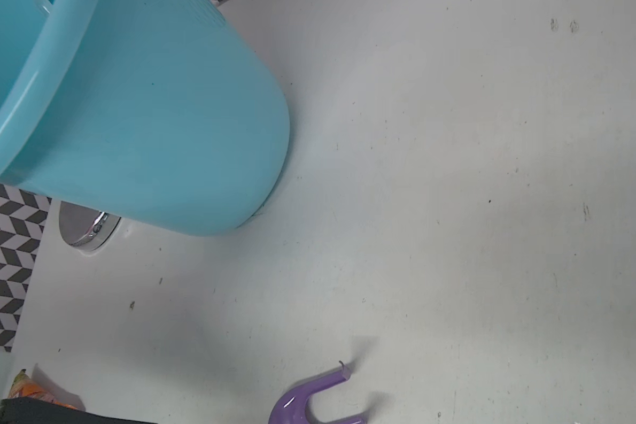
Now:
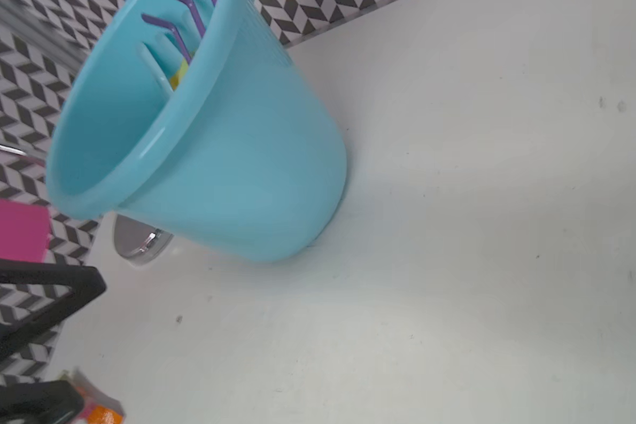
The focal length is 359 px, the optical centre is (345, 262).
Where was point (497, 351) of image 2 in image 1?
[448, 306]
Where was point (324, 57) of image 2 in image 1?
[265, 7]
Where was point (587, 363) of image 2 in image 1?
[540, 310]
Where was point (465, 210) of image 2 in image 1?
[413, 159]
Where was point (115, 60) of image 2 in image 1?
[12, 17]
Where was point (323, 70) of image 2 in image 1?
[264, 22]
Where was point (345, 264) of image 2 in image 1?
[294, 230]
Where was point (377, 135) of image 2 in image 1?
[321, 87]
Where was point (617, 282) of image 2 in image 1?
[570, 220]
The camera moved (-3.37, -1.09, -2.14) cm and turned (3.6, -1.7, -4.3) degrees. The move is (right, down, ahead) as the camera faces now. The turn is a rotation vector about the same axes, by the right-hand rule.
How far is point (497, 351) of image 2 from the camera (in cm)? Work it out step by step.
Same point in image 1: (448, 306)
Lens distortion: small, but non-square pixels can throw off triangulation
Depth ≈ 24.4 cm
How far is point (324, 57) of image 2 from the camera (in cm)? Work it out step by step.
Same point in image 1: (265, 7)
Lens distortion: small, but non-square pixels can throw off triangulation
Depth ≈ 44.5 cm
